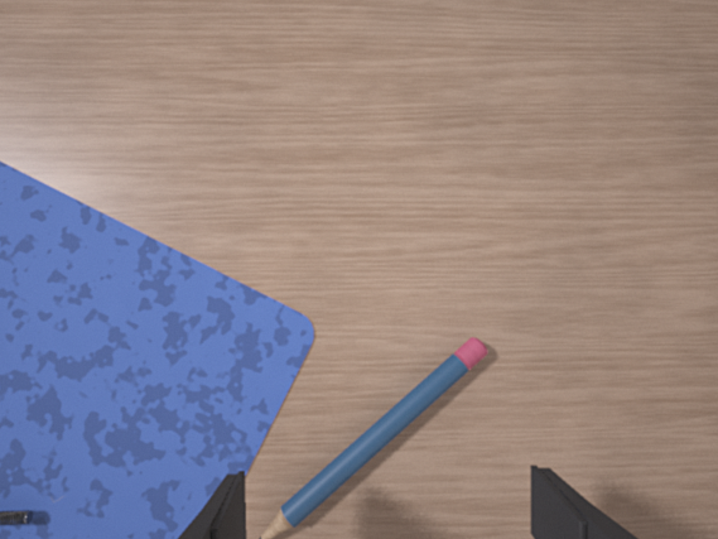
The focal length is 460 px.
Distance from camera: which is greater, point [303, 500] or point [319, 157]? Reply in plain English.

point [319, 157]

how far is the pen @ [375, 438] from point [73, 381] in real life
Reply in plain English.

Just about 10.3 centimetres.

Is point [140, 356] at less than 10 centimetres from the camera? Reply YES or NO.

NO

Depth reading at the pen @ [375, 438]? Reply in plain English.

14.9 centimetres or so.

How far away from the viewer does point [500, 332] sit? Reply in plain English.

I'd estimate 16.5 centimetres.

quick q: point [18, 414] under 9 centimetres from the cam? Reply YES or NO.

NO

how far away is point [485, 408] from the camera in this shot
Reply in plain English.

I'd estimate 16.1 centimetres.

